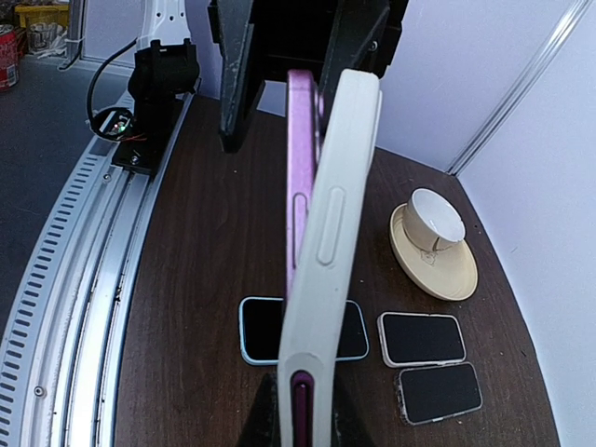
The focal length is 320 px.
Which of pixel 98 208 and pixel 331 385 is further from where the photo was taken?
pixel 98 208

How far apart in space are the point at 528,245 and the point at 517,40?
0.49 m

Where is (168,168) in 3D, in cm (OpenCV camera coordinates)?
(-19.1, -7.6, 41.9)

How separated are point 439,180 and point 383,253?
1.218ft

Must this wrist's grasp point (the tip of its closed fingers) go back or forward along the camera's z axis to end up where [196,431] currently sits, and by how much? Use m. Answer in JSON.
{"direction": "forward", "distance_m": 0.140}

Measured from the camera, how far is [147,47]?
320 mm

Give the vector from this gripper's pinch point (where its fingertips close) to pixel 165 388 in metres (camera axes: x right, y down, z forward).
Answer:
(-0.129, 0.101, 0.154)

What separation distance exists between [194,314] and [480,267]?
55.3 cm

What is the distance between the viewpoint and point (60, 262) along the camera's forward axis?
0.27 meters

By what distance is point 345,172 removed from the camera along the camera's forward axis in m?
0.07

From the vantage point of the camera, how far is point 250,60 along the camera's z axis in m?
0.11

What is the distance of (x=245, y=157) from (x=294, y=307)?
1.520 feet

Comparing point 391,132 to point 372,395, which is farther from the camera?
point 391,132

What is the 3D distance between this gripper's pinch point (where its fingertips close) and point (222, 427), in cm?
21.8

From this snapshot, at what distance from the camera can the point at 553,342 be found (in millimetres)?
470

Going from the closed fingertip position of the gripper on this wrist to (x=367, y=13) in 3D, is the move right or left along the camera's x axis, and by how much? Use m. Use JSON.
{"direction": "right", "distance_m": 0.025}

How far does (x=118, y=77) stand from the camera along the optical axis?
19.87 inches

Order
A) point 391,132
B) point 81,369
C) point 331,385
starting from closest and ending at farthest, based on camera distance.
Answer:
point 331,385 → point 81,369 → point 391,132

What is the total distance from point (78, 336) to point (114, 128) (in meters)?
0.33

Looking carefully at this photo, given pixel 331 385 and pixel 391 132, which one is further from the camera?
pixel 391 132

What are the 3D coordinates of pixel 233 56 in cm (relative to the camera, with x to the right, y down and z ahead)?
(-2.6, -6.3, 10.7)

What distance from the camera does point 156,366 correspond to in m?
0.26

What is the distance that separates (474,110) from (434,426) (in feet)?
2.41

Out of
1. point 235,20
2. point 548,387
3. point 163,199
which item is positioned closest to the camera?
point 235,20

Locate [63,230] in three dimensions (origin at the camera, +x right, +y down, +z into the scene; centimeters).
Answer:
(-27.4, 1.1, 29.2)

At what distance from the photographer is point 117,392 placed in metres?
0.22

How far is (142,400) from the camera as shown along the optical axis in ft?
0.75
